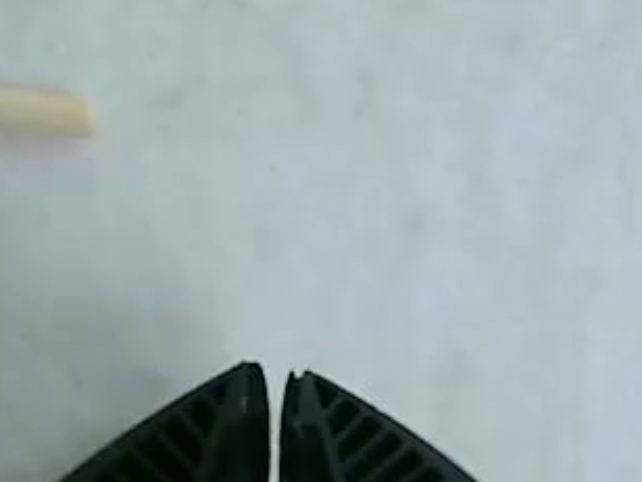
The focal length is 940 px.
- Depth difference? the spot at 32,59 vs. the spot at 319,407.
- Relative to the camera, the spot at 32,59 is deeper than the spot at 319,407 by 43 millimeters.
- Depth difference? the spot at 130,307 vs. the spot at 244,441.
- Relative to the camera, the spot at 130,307 is deeper than the spot at 244,441 by 54 millimeters.
- Depth difference? the spot at 532,44 vs. the spot at 215,67.
- Relative to the camera, the spot at 532,44 is deeper than the spot at 215,67 by 28 millimeters.
- Is the spot at 101,410 nearer than 400 millimeters to the camera or not? Return a boolean.
- true
- what's the real distance the spot at 130,307 to the spot at 319,407
- The spot at 319,407 lies at a distance from the spot at 130,307 of about 63 millimeters.
- Roughly how far is the spot at 101,410 from the spot at 32,59 in the actual scene?
- The vector from the spot at 101,410 to the spot at 32,59 has a length of 64 millimeters.
